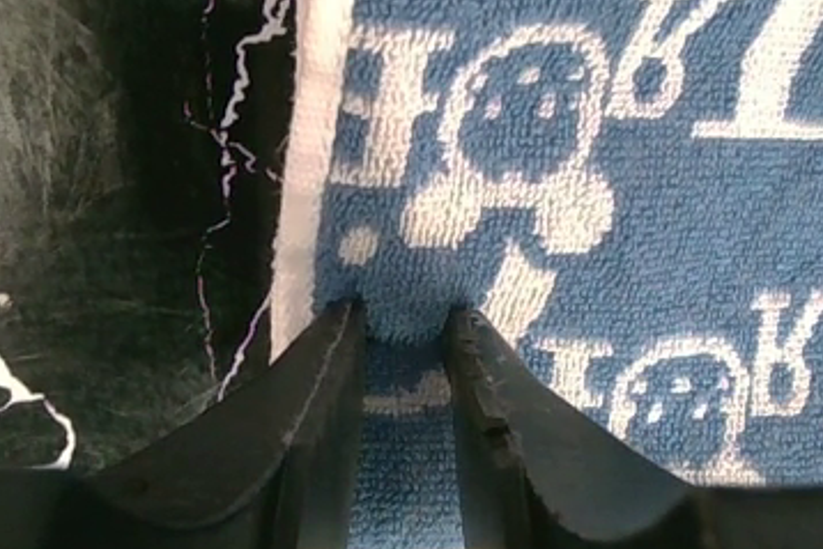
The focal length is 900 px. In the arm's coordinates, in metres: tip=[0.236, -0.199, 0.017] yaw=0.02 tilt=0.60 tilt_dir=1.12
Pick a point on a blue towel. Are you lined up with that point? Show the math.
Blue towel: pixel (718, 56)
Going straight down, the gripper lands at: (401, 336)
Offset right in the picture ≈ 0.047 m
Offset up in the picture ≈ 0.047 m
Picture right, in the arm's axes = (cos(yaw), sin(yaw)) = (cos(0.02), sin(0.02)) = (1.000, 0.020)
Picture up, in the arm's axes = (-sin(yaw), cos(yaw)) = (-0.020, 1.000)
Move = offset right × picture right + offset up × picture up = 0.047 × (1.000, 0.020) + 0.047 × (-0.020, 1.000) = (0.046, 0.048) m
Target = tip + move = (0.236, -0.199) + (0.046, 0.048) = (0.282, -0.151) m
Length of the move = √(0.046² + 0.048²) = 0.066 m
Lined up (within 0.02 m)? 0.066 ≥ 0.02, so no
